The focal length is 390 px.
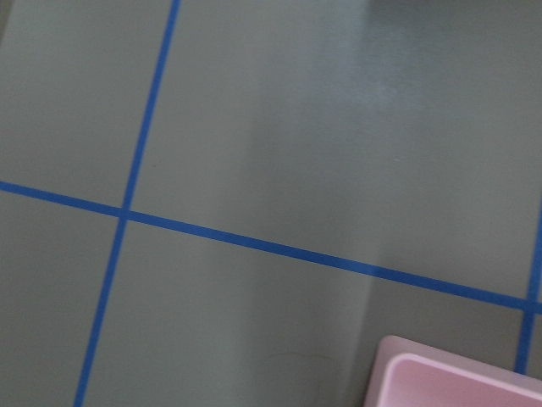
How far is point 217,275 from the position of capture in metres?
0.399

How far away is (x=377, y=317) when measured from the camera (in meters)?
0.372

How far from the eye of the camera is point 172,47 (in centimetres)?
42.9

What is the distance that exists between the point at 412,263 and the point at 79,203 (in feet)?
1.159

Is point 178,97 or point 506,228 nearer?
point 506,228

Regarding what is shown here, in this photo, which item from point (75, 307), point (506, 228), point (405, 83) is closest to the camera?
point (506, 228)

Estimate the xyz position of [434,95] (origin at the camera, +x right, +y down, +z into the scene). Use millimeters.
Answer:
(158, -104, 383)

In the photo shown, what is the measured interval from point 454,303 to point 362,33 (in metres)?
0.280

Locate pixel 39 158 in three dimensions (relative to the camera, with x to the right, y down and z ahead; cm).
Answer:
(-26.3, -4.9, 44.1)

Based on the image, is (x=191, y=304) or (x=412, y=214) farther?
(x=191, y=304)

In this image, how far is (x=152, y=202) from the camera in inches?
16.39

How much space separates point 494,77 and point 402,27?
3.97 inches

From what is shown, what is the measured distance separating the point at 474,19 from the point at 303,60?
17.1cm

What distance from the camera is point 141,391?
0.400m

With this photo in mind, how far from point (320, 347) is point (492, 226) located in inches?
7.77

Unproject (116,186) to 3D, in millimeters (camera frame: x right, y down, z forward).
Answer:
(-168, -17, 424)

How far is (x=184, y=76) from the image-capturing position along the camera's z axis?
424 millimetres

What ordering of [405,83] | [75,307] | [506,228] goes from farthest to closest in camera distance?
[75,307] → [405,83] → [506,228]

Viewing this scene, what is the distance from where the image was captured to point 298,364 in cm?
37.9

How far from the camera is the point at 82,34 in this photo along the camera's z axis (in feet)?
1.471

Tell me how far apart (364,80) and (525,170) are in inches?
6.80

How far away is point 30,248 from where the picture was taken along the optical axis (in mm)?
433

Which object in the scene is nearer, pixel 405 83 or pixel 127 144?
pixel 405 83
